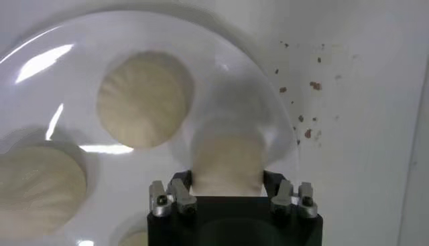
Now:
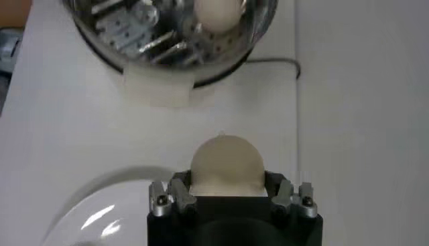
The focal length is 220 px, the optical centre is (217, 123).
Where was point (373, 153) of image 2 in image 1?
out of view
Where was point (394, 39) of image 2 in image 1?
out of view
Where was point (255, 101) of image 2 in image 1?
out of view
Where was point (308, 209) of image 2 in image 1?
on the gripper
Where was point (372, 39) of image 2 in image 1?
out of view
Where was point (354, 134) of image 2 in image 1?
out of view
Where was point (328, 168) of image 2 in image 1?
out of view
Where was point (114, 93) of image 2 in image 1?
out of view
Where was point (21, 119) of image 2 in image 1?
out of view
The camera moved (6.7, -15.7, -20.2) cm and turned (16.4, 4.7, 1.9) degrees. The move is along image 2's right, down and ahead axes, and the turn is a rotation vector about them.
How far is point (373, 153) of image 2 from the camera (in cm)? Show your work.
Match in image 1: out of view, so can't triangulate
Estimated depth: about 59.8 cm
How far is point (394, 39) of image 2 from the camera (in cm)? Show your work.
Match in image 1: out of view, so can't triangulate
Estimated depth: about 70.5 cm
